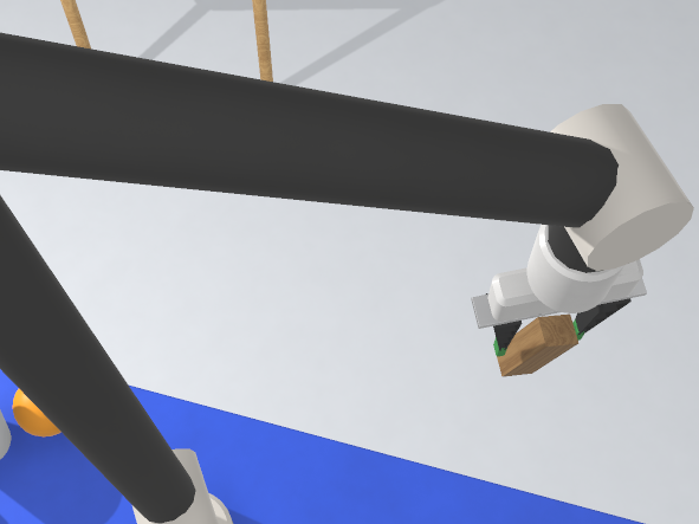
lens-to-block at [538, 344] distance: 78.0 cm
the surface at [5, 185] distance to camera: 205.1 cm
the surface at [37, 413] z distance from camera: 92.1 cm
